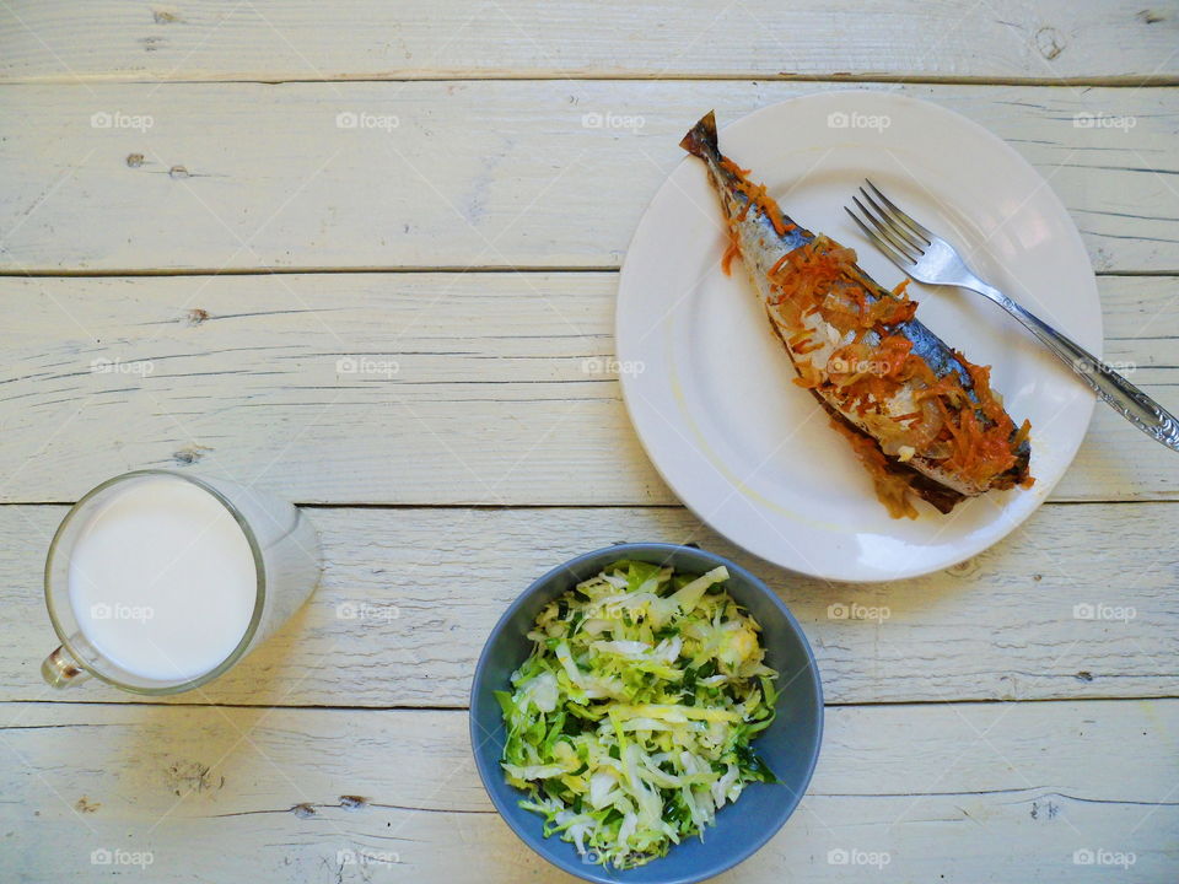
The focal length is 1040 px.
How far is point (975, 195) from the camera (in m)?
0.507
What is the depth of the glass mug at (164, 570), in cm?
44.4
